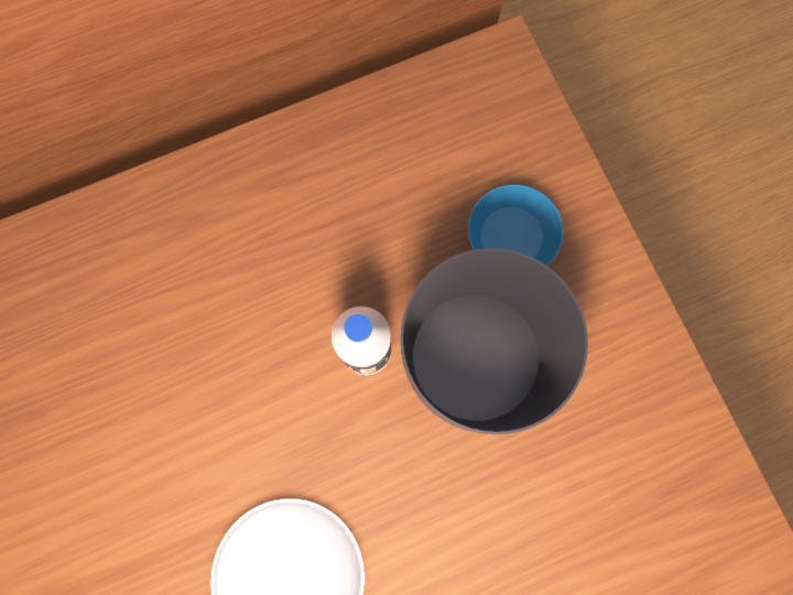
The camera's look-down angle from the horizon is 79°.
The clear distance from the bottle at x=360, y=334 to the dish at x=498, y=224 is 6.3 inches.
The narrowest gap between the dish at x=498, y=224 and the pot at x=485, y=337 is 0.8 inches.
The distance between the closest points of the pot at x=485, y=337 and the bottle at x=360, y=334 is 0.5 inches.
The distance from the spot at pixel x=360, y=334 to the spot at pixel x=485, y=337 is 9.7 inches.
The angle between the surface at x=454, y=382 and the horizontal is 0°.
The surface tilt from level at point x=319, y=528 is 12°.
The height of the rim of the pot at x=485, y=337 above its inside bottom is 6.9 inches.
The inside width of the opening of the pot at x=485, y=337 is 7.8 inches.
